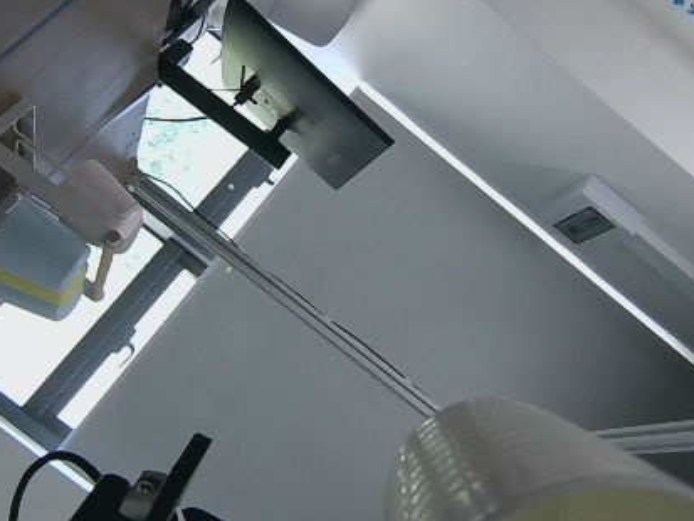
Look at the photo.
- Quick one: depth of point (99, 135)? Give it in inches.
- 46 inches or so.
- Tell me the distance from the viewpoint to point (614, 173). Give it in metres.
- Close to 2.65 metres.
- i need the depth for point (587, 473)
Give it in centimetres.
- The camera is 17 centimetres from point (587, 473).
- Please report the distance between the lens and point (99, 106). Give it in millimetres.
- 1059 millimetres.
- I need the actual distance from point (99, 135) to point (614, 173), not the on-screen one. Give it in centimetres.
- Straight line: 197 centimetres.
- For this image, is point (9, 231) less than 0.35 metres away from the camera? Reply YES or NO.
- NO
